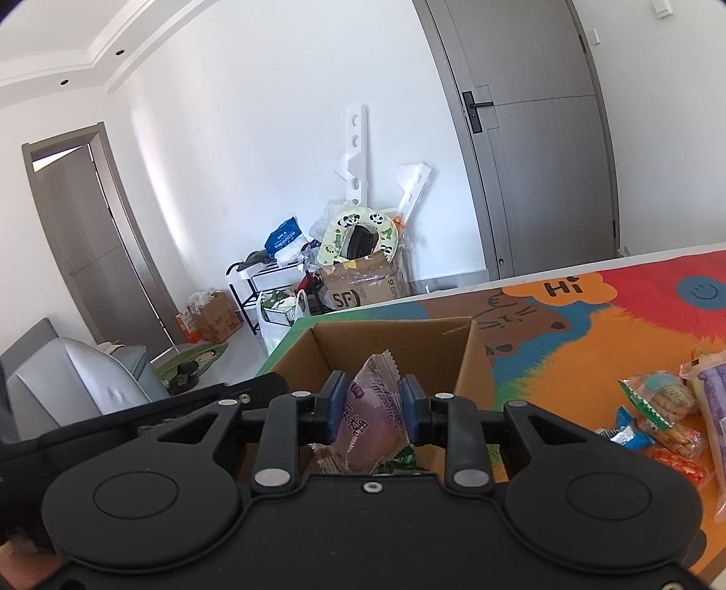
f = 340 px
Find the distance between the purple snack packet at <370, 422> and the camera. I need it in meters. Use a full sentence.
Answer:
Looking through the camera, the purple snack packet at <370, 422> is about 0.122 meters away.
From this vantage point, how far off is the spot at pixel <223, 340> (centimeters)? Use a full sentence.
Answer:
The z-distance from the camera to the spot at pixel <223, 340> is 230.5 centimeters.
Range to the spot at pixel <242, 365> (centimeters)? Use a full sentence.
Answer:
From the lens, the spot at pixel <242, 365> is about 194.0 centimeters away.
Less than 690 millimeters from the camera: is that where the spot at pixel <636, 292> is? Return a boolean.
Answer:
true
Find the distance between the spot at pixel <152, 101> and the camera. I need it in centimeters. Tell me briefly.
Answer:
The spot at pixel <152, 101> sits 174.7 centimeters from the camera.
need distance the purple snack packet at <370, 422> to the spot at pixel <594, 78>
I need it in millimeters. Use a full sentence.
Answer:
A string stretched from the purple snack packet at <370, 422> to the spot at pixel <594, 78> would measure 1960 millimeters.
